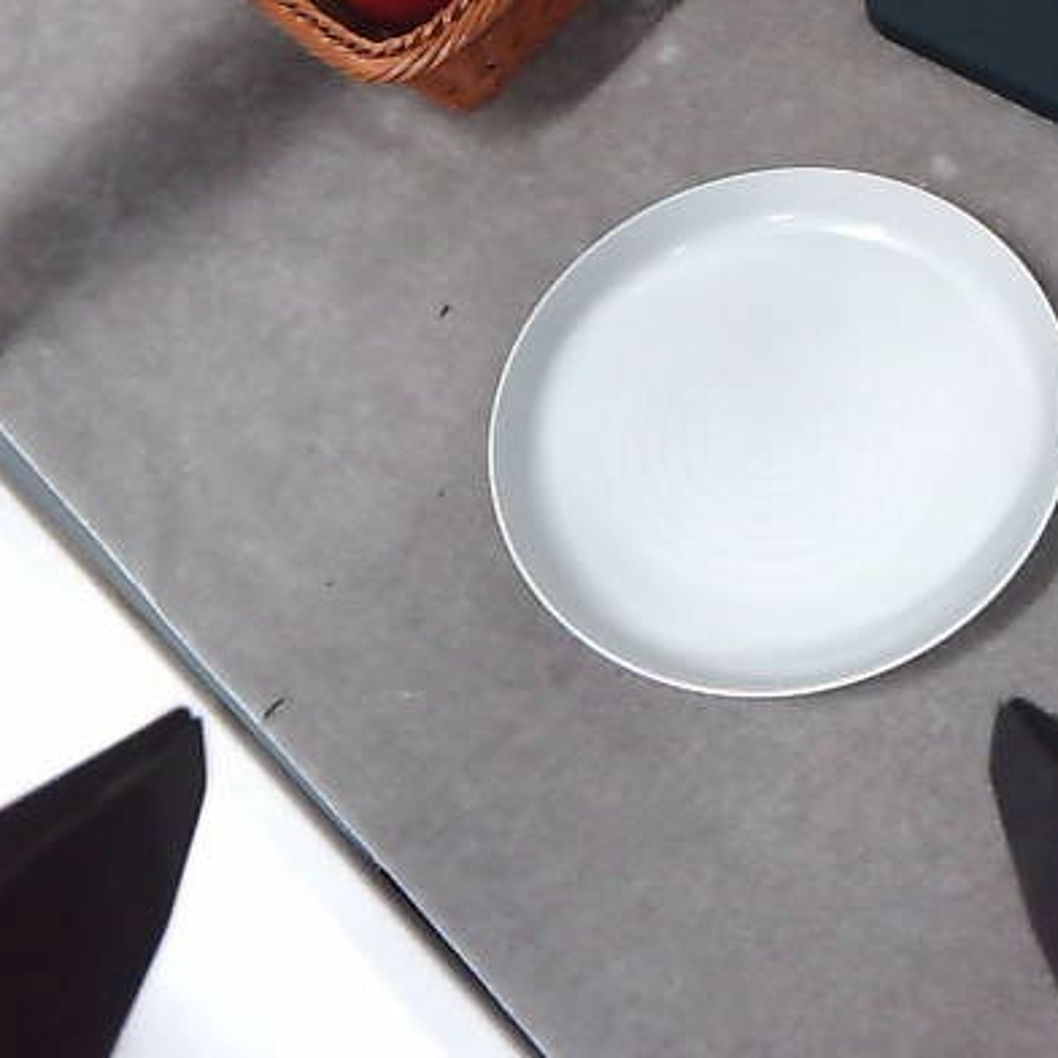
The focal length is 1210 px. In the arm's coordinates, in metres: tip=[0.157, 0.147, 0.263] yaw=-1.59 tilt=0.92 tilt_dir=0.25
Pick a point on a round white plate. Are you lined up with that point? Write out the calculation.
Round white plate: pixel (778, 441)
Where the gripper would land, going straight down: (890, 988)
Offset right in the picture ≈ -0.017 m
Offset up in the picture ≈ 0.162 m
Picture right, in the arm's axes = (cos(yaw), sin(yaw)) = (cos(-1.59), sin(-1.59)) = (-0.019, -1.000)
Picture up, in the arm's axes = (-sin(yaw), cos(yaw)) = (1.000, -0.019)
Move = offset right × picture right + offset up × picture up = -0.017 × (-0.019, -1.000) + 0.162 × (1.000, -0.019) = (0.162, 0.014) m
New position = tip + move = (0.157, 0.147) + (0.162, 0.014) = (0.319, 0.161) m
Length of the move = √(0.162² + 0.014²) = 0.163 m
Lined up (within 0.02 m)? 0.163 ≥ 0.02, so no
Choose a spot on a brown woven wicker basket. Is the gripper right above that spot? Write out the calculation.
Brown woven wicker basket: pixel (465, 49)
Where the gripper would land, going straight down: (890, 988)
Offset right in the picture ≈ -0.113 m
Offset up in the picture ≈ 0.311 m
Picture right, in the arm's axes = (cos(yaw), sin(yaw)) = (cos(-1.59), sin(-1.59)) = (-0.019, -1.000)
Picture up, in the arm's axes = (-sin(yaw), cos(yaw)) = (1.000, -0.019)
Move = offset right × picture right + offset up × picture up = -0.113 × (-0.019, -1.000) + 0.311 × (1.000, -0.019) = (0.313, 0.107) m
New position = tip + move = (0.157, 0.147) + (0.313, 0.107) = (0.470, 0.254) m
Length of the move = √(0.313² + 0.107²) = 0.331 m
Lined up (within 0.02 m)? 0.331 ≥ 0.02, so no
